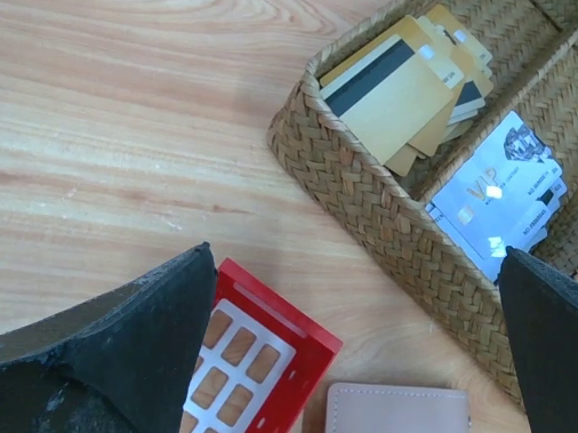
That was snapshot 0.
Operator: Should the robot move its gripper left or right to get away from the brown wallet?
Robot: Left.
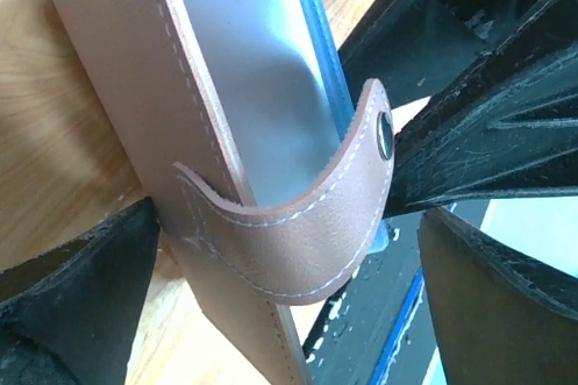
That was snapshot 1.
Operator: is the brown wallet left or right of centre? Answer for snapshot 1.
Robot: Left.
